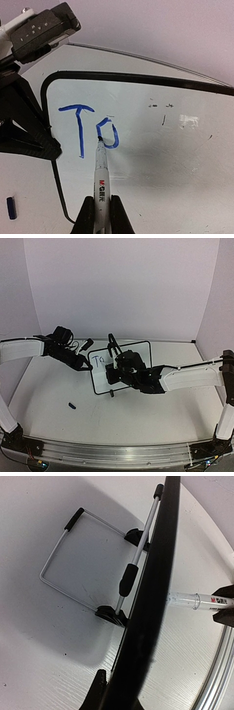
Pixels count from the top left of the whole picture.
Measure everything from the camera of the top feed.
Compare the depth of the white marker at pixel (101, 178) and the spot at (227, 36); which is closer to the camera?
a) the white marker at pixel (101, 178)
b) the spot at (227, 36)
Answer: a) the white marker at pixel (101, 178)
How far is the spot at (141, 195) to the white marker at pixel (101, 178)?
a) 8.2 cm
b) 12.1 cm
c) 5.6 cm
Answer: a) 8.2 cm
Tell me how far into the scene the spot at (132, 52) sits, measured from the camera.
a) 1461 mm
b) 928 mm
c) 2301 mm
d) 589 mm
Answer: d) 589 mm
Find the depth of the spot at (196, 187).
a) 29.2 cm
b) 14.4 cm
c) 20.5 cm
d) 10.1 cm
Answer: b) 14.4 cm
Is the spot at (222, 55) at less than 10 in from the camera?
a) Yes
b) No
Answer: b) No
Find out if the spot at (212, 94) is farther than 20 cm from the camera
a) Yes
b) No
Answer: b) No
